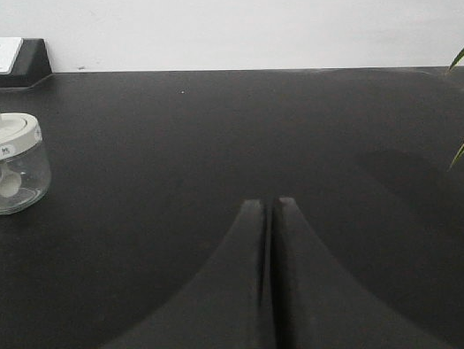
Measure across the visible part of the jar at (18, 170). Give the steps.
True size ~ 9.6 cm
Edges: (18, 113), (18, 211)
Size in the image = 211 - 113 = 98 px
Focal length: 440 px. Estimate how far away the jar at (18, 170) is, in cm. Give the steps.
Depth = focal length * true size / size in the image = 440 * 9.6 / 98 = 43.1 cm
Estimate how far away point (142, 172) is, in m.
0.497
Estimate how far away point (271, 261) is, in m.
0.116
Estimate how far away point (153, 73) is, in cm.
83.9
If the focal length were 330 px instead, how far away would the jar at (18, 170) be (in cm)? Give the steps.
Depth = focal length * true size / size in the image = 330 * 9.6 / 98 = 32.3 cm
